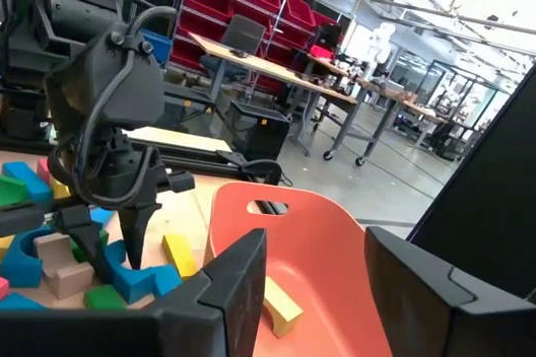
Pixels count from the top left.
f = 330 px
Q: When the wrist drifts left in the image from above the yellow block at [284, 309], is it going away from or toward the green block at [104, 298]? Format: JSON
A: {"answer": "toward"}
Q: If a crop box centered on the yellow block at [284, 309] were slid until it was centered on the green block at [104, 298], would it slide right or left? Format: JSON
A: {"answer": "left"}
